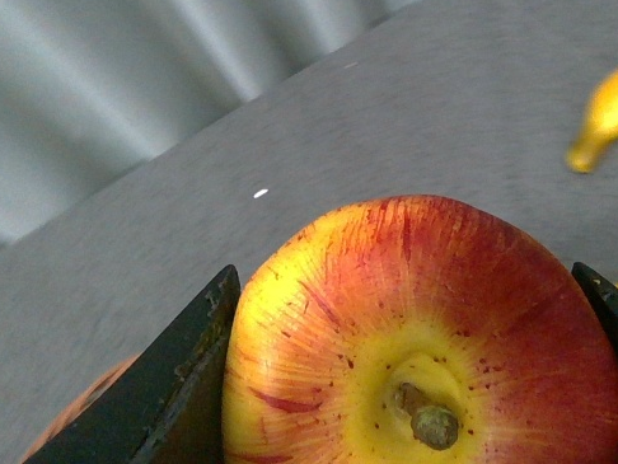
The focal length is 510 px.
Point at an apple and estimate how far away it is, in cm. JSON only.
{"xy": [413, 333], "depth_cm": 7.6}
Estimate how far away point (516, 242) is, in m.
0.082
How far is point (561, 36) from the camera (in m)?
0.377
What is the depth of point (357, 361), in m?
0.076
